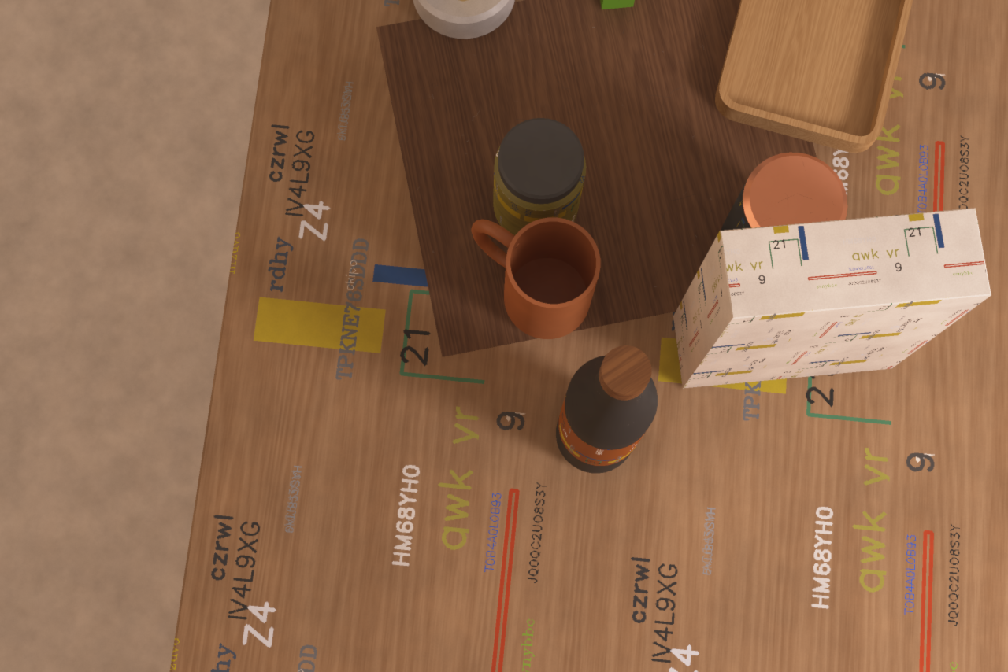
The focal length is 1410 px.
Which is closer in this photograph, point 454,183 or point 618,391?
point 618,391

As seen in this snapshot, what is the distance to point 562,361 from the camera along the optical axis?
1.076 meters

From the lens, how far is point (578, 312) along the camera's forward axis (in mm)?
1026

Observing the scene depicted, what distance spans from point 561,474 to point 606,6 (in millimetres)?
380

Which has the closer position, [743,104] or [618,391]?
[618,391]

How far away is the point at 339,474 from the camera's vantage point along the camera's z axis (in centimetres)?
105.3

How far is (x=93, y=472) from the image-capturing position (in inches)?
74.17

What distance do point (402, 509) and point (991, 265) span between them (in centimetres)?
49.2

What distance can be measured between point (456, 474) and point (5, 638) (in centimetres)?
103.0

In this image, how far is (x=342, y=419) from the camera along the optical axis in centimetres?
106.2

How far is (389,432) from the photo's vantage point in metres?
1.061

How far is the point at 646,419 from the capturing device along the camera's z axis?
0.915m

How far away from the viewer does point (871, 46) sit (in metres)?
1.136

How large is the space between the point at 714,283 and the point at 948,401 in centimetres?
27.5

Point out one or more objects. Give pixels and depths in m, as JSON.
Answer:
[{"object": "mug", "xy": [544, 273], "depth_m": 1.087}, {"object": "bottle", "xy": [606, 410], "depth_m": 0.888}]

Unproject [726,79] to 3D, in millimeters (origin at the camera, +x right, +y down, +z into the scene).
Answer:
(174, -201, 1109)

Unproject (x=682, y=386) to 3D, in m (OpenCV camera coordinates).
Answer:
(0.135, 0.039, 1.073)

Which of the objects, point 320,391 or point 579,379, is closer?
point 579,379
